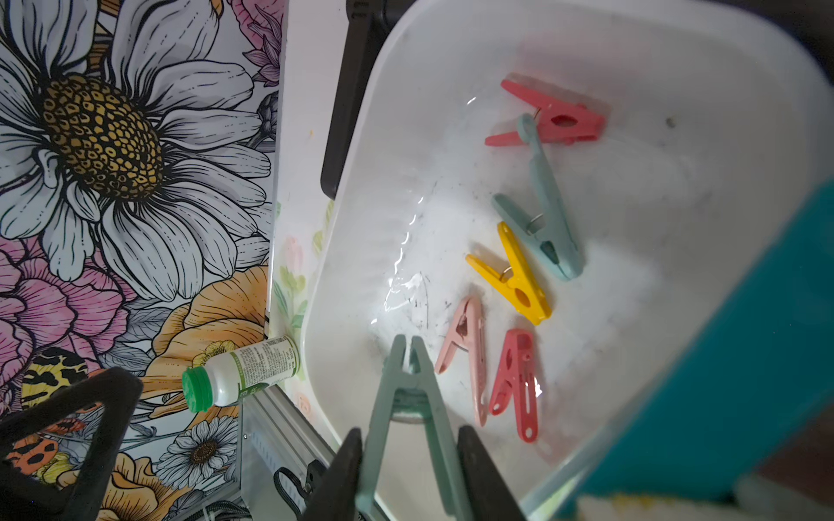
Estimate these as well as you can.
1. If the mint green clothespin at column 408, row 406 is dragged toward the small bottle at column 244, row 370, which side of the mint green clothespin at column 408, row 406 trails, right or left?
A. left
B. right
B
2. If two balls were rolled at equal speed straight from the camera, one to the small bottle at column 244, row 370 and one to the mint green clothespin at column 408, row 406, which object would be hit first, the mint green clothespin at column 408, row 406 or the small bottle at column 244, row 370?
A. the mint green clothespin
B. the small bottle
A
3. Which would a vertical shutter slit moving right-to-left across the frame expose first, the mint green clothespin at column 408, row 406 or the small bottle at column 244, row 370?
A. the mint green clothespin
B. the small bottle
A
